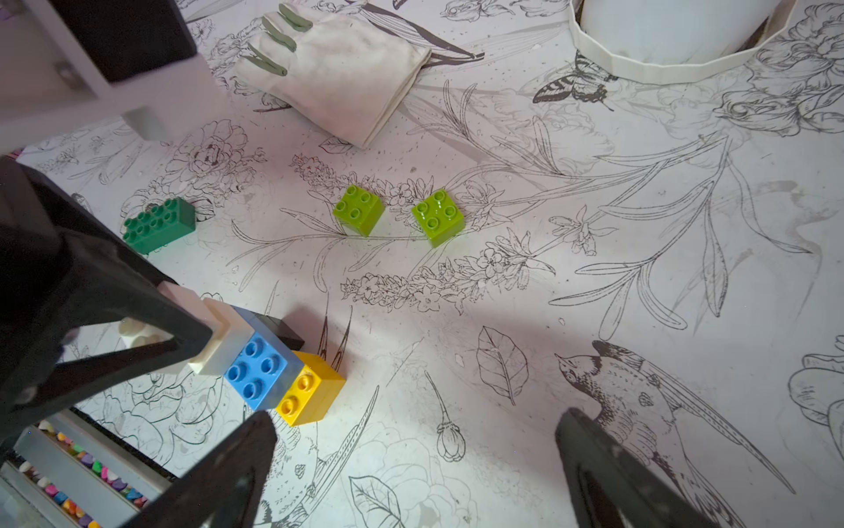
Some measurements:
left or right from the fingertips to the partly built giraffe seen at (269, 366) = left
gripper advance to level with the dark green long brick seen at (158, 224) = 21 centimeters
L/R offset from the gripper to the dark green long brick seen at (158, 224) = left 26 centimeters
the partly built giraffe seen at (269, 366) forward offset from fingertips along the gripper's axis = 7 centimeters
